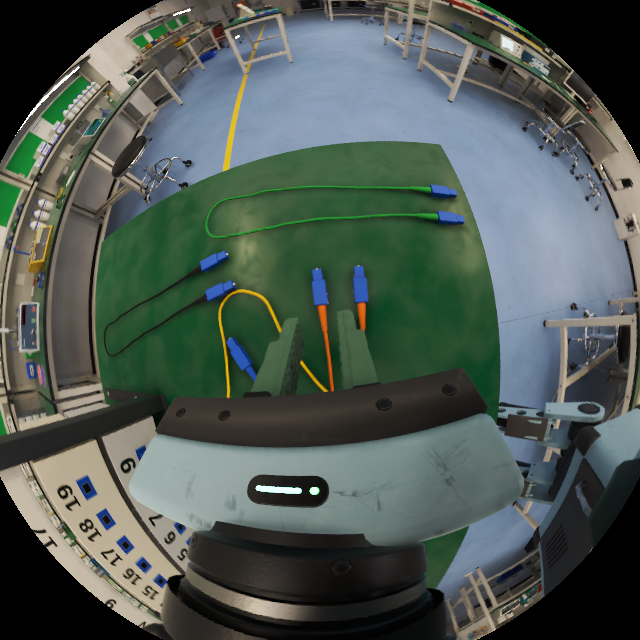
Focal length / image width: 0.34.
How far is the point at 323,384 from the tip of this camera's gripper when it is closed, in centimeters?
8.3

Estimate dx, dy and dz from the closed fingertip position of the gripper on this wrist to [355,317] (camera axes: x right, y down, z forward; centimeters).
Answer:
(3.5, -0.7, 5.6)

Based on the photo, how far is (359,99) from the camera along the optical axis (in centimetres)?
104.6

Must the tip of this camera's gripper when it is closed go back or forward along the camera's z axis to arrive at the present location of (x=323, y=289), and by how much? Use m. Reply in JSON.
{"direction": "forward", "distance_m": 0.050}

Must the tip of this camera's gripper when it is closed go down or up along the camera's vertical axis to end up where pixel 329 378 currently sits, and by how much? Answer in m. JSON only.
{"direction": "down", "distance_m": 0.054}

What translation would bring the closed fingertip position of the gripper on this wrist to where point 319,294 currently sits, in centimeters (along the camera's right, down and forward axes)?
(0.0, -2.9, 5.1)

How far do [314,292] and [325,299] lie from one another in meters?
0.013

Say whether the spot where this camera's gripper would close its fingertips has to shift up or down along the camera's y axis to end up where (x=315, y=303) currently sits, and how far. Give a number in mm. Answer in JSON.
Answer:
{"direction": "up", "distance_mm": 20}

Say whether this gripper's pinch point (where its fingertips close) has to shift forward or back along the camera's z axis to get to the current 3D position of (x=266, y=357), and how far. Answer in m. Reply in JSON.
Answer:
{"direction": "back", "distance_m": 0.042}

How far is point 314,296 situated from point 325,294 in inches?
0.42

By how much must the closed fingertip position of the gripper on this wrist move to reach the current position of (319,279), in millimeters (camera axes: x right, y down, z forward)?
(0, -43, 52)

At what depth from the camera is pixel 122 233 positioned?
0.847 feet

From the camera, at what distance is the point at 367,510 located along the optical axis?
0.030 metres

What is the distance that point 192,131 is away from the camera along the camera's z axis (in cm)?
121.2

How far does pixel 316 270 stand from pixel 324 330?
0.193 ft

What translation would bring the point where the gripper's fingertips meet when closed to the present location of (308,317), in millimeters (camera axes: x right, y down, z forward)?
(-11, -7, 61)

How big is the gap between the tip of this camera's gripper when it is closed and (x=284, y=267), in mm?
96

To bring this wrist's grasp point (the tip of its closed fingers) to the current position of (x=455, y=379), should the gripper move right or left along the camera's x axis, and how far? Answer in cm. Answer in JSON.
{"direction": "right", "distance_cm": 4.2}

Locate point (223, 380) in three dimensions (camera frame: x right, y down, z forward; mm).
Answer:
(-110, 69, 221)

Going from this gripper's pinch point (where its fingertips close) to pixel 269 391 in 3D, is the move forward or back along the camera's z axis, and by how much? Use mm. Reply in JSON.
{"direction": "back", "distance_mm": 66}
